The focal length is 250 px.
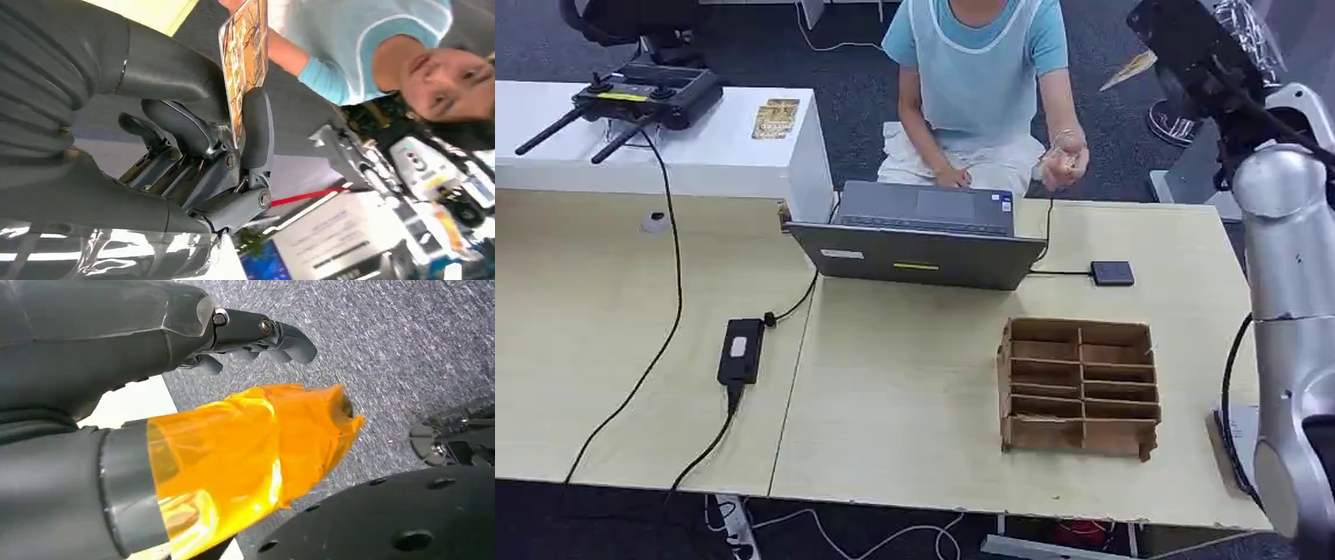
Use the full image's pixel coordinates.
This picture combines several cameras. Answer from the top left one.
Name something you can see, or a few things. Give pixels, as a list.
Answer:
- card [245,59]

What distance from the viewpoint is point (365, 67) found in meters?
0.742
